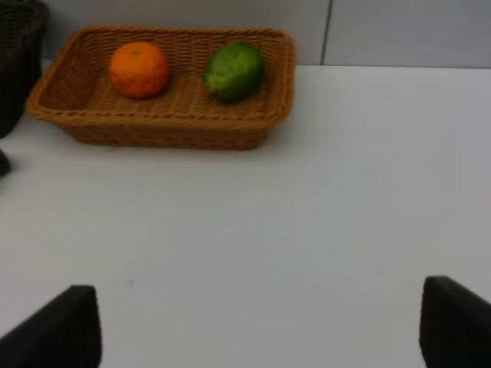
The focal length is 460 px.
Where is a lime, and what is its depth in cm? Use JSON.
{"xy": [234, 72], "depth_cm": 55.9}
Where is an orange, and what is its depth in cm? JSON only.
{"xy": [139, 65], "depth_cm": 57.3}
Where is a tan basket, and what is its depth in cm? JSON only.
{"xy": [74, 96], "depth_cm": 58.2}
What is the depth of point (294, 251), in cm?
44.7
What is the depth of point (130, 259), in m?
0.449
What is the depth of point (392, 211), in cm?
47.3
